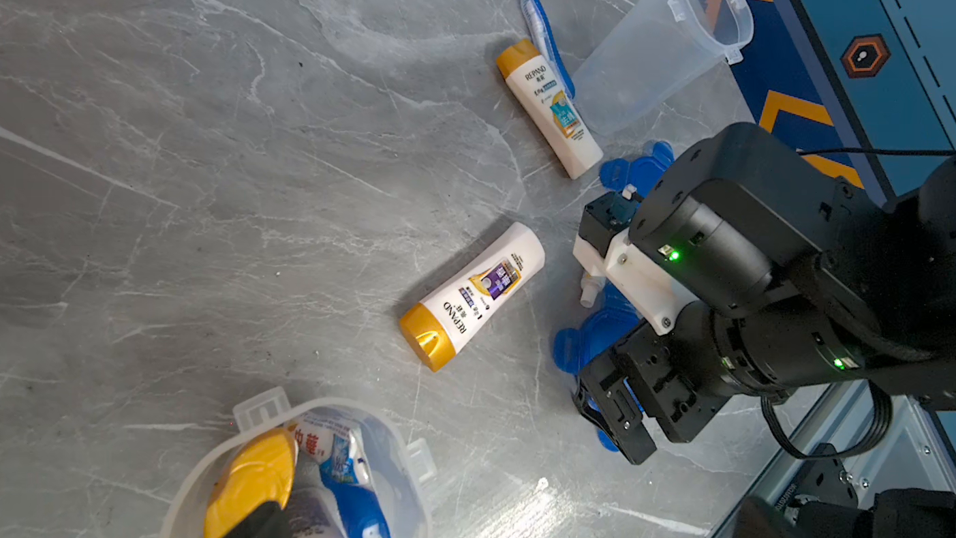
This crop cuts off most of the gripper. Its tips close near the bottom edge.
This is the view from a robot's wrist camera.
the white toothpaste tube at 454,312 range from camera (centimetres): 31
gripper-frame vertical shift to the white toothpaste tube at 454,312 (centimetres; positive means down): 8
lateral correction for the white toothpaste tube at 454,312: left
